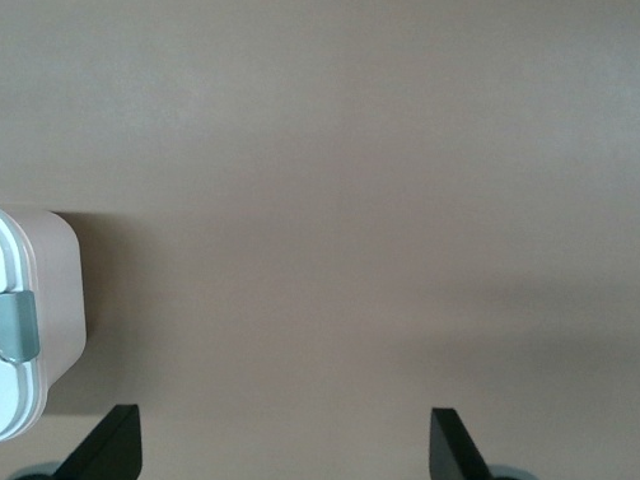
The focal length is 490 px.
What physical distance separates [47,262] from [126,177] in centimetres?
13.9

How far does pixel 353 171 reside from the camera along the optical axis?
56.3 centimetres

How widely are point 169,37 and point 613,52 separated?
490mm

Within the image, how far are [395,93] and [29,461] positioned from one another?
2.138ft

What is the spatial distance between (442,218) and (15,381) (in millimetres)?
458

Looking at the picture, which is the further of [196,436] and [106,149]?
[196,436]

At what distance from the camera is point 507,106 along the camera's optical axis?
1.788 ft

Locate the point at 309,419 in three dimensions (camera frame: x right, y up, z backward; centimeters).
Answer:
(-1.3, -22.4, -61.2)

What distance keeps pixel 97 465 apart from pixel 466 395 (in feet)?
1.802

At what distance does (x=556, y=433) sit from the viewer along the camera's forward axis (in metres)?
0.602

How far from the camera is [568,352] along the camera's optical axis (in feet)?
1.920

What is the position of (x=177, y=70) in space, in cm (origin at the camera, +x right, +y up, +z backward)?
(-16.0, 19.0, -55.3)

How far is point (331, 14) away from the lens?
537 millimetres

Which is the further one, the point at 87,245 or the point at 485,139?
the point at 87,245

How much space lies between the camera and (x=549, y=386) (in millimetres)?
593

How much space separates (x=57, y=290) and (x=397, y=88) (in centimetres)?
42.2

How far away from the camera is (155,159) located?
1.870ft

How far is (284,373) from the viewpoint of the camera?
1.983 feet

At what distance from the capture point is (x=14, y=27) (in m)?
0.553

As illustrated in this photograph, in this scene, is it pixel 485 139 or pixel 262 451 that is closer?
pixel 485 139

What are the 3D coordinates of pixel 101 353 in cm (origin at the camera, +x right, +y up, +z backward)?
(-27.2, -14.1, -61.1)
